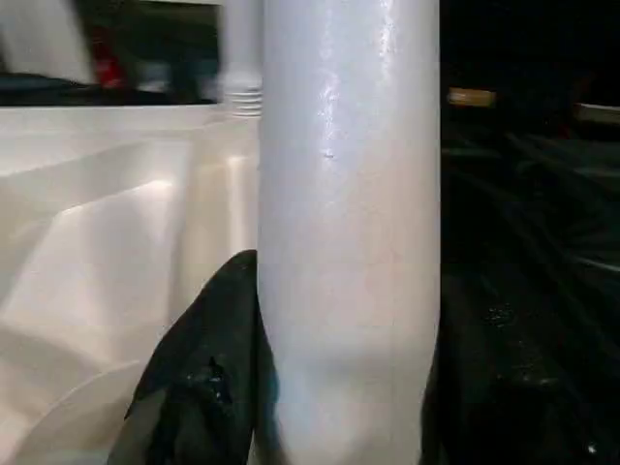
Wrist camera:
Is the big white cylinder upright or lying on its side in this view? It appears upright in this view.
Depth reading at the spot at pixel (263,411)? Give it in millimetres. roughly 80 millimeters
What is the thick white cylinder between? It is between the dark fingers of the gripper.
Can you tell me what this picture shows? A thick white cylindrical post stands up close between two dark gripper fingers, with a white molded plastic piece on the left and a dark, shadowy area on the right.
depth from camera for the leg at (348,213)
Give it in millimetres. roughly 71 millimeters
